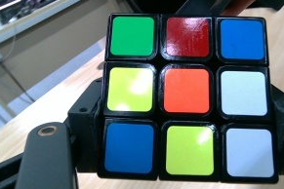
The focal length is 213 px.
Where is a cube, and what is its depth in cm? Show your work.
Location: (188, 96)
Opposite edges: (102, 95), (270, 100)
Span in pixels = √((270 - 102)² + (100 - 95)²) = 168 px
True span ≈ 6.1 cm
Depth = focal length · true span / span in pixels = 213 · 6.1 / 168 = 7.7 cm
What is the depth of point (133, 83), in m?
0.08
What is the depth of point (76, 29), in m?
1.65
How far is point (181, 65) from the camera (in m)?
0.08
